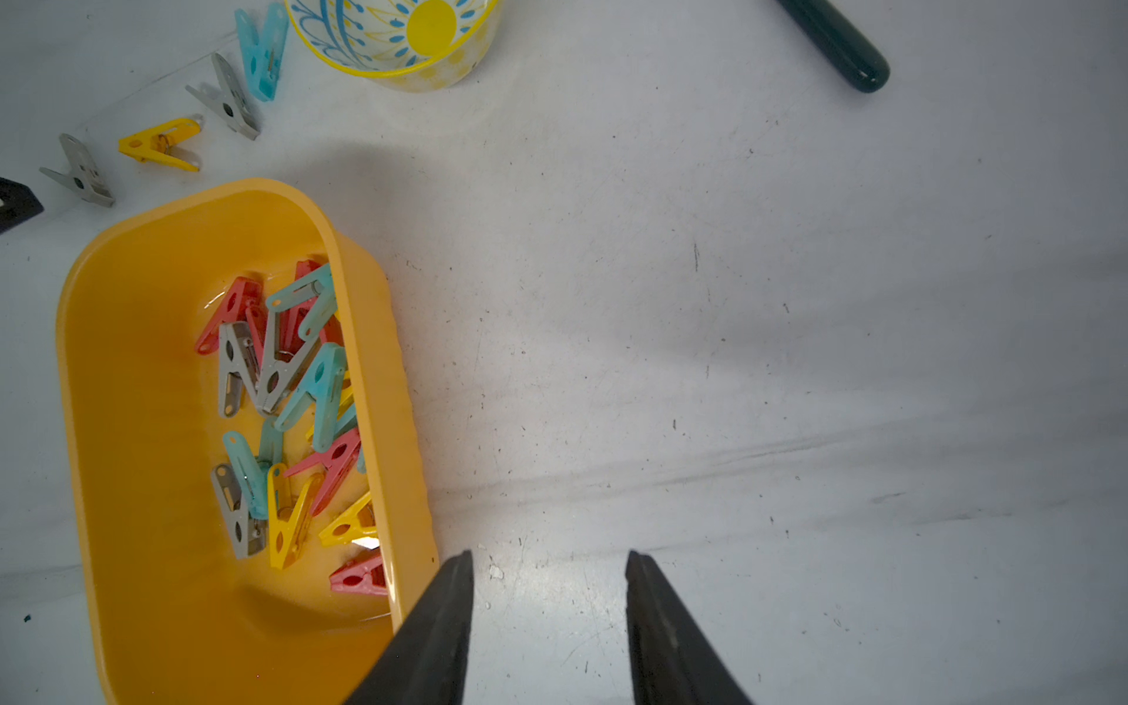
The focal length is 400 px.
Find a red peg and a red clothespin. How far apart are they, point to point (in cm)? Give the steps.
Red peg: pixel (244, 292), depth ≈ 24.6 cm
Red clothespin: pixel (358, 578), depth ≈ 23.1 cm
Difference across the image ≈ 17.7 cm
Depth difference = 24.6 - 23.1 = 1.5 cm
Total distance = √(difference across the image² + depth difference²) = √(17.7² + 1.5²) = 17.8 cm
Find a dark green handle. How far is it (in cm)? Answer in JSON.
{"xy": [843, 45], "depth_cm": 20.0}
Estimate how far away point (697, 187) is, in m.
0.219
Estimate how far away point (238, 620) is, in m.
0.242
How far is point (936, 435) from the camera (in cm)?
19.5
